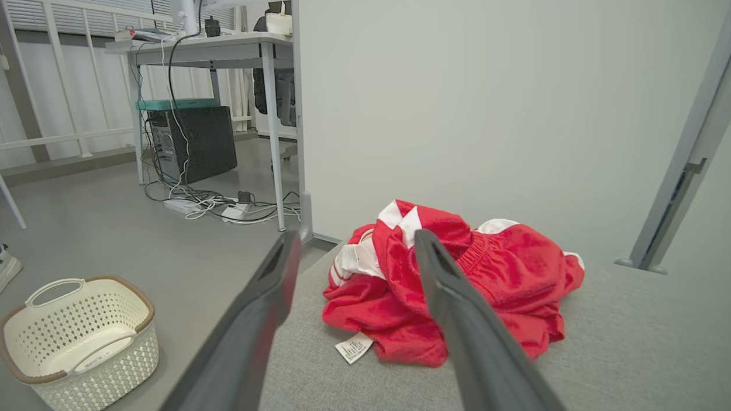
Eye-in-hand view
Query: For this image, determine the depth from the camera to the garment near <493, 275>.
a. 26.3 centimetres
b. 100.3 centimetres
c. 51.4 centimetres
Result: a
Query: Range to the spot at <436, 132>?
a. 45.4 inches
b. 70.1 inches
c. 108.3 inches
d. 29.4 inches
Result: d
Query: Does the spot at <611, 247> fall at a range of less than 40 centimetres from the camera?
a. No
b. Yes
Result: a
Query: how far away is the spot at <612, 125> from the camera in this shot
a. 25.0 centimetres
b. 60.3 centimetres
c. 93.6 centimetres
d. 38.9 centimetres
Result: b
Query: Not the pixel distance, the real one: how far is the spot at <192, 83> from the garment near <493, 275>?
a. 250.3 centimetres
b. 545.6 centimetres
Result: a
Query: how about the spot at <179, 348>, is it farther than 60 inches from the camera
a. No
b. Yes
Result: a
